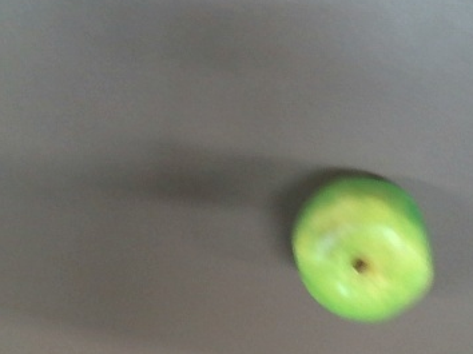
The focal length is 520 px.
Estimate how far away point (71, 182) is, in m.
0.364
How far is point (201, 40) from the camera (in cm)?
31.3
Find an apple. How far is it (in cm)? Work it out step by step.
Pixel: (362, 257)
Edges: (338, 178), (385, 319)
Size in the image = √((385 − 338)² + (319 − 178)²) = 149 px
Real size ≈ 8.7 cm
Depth = focal length × real size / size in the image = 520 × 8.7 / 149 = 30.4 cm
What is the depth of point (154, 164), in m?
0.348
